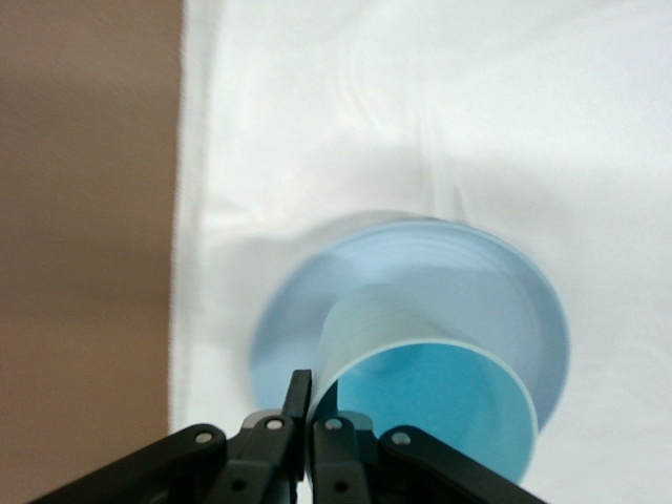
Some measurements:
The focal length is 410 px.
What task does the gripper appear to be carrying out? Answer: Handling a cup over a plate
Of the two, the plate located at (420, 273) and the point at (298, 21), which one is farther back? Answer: The plate located at (420, 273) is more distant.
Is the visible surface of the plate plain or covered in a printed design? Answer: Plain, with no printed design
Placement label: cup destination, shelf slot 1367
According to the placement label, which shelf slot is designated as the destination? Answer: Shelf slot 1367
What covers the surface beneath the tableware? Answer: A white cloth
